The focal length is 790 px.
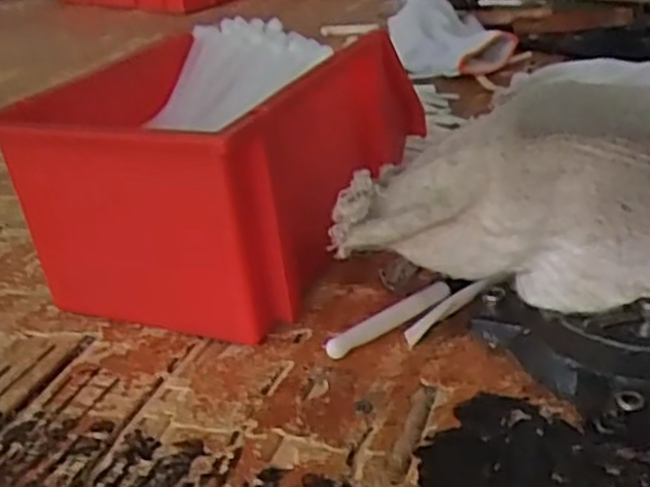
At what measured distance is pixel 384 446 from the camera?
31.7 centimetres

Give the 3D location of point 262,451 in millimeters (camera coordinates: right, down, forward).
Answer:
(-26, 85, 322)

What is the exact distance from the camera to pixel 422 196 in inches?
12.77

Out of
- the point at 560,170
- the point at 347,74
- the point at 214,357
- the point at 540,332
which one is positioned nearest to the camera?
the point at 560,170

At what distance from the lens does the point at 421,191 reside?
327mm

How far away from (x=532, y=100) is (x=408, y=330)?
12.2 centimetres

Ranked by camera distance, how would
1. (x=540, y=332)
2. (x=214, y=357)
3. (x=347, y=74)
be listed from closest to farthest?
(x=540, y=332)
(x=214, y=357)
(x=347, y=74)

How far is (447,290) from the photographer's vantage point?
392 millimetres

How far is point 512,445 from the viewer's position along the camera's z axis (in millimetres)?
313

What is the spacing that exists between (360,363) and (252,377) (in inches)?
2.00

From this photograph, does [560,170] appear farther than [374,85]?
No

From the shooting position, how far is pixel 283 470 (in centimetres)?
31.0

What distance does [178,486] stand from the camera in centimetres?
30.8

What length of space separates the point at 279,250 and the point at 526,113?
135 mm

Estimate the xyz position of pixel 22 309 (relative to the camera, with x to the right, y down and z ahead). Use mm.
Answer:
(-176, 38, 454)

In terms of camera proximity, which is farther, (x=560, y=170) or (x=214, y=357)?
(x=214, y=357)

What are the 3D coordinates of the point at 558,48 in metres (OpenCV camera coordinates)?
(0.249, -0.207, 0.844)

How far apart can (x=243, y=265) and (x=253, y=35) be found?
0.233 m

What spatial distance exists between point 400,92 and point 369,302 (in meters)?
0.164

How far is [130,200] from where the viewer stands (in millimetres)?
367

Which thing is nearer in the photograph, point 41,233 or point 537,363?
point 537,363

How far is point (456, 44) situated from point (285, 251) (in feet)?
1.572

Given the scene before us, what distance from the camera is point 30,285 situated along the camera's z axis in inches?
18.93
